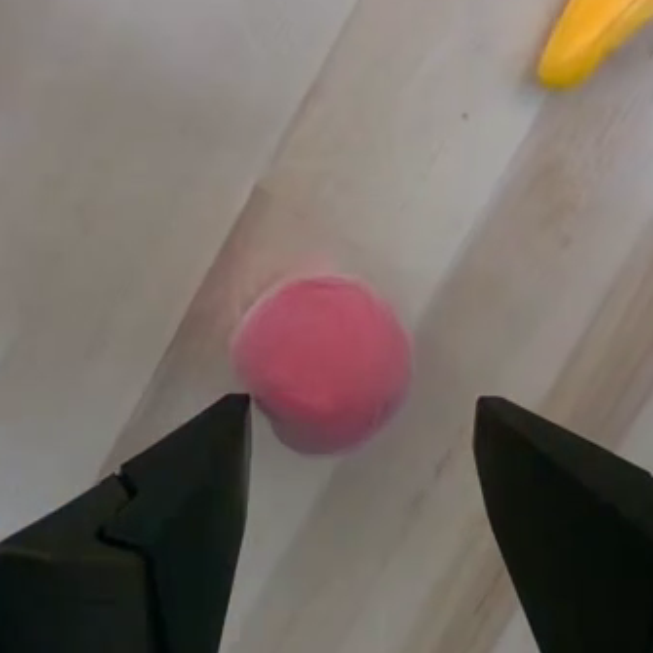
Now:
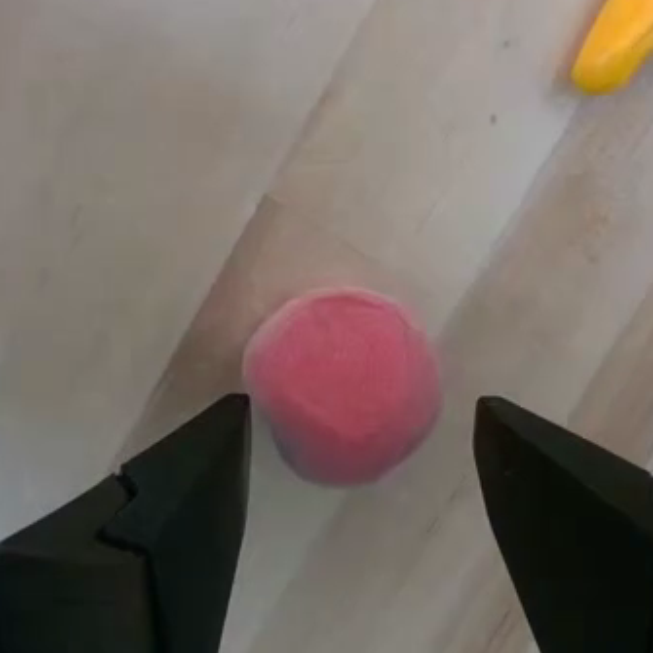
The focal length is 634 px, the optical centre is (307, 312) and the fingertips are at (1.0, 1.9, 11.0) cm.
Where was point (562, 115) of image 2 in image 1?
[530, 110]
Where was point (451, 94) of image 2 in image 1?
[427, 92]
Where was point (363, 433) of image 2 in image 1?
[344, 406]
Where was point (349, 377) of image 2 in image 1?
[331, 355]
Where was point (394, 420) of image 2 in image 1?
[372, 392]
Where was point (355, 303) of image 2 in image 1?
[337, 286]
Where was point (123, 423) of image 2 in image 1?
[125, 404]
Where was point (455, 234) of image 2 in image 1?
[432, 221]
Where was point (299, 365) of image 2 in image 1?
[285, 344]
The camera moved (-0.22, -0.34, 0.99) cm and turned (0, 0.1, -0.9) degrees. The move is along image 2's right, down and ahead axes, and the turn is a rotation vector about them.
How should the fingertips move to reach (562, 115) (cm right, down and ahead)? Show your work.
Same point in image 1: (530, 110)
Lens distortion: small
With the camera's turn undone = (530, 110) rotated by (0, -0.1, 0.9) degrees = (532, 114)
Disparity in x = 532 - 562 = -30 px
Pixels from centre = 532 - 307 = 225 px
Depth = (focal length * move right - pixels from centre * move ahead) / disparity = (634 * (-0.22) - 225 * 0.99) / (-30) = (-139.48 - 222.75) / (-30) = -362.23 / (-30) = 12.1 cm
Right of the camera = (x - centre x) * depth / focal length = (562 - 307) * 12.1 / 634 = 4.9 cm
Down from the camera = (y - centre y) * depth / focal length = (115 - 312) * 12.1 / 634 = -3.8 cm
From the fingertips = (right, down, depth) - fingertips = (4.9, -3.8, 12.1) - (1.0, 1.9, 11.0) = (3.9, -5.7, 1.1) cm
Between the fingers? no
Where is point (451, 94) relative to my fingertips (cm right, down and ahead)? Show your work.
Same point in image 1: (427, 92)
Lens distortion: small
With the camera's turn undone = (427, 92) rotated by (0, -0.1, 0.9) degrees = (429, 94)
Disparity in x = 429 - 451 = -22 px
Pixels from centre = 429 - 307 = 122 px
Depth = (focal length * move right - pixels from centre * move ahead) / disparity = (634 * (-0.22) - 122 * 0.99) / (-22) = (-139.48 - 120.78) / (-22) = -260.26 / (-22) = 11.8 cm
Right of the camera = (x - centre x) * depth / focal length = (451 - 307) * 11.8 / 634 = 2.7 cm
Down from the camera = (y - centre y) * depth / focal length = (94 - 312) * 11.8 / 634 = -4.1 cm
From the fingertips = (right, down, depth) - fingertips = (2.7, -4.1, 11.8) - (1.0, 1.9, 11.0) = (1.7, -6.0, 0.8) cm
Between the fingers? no
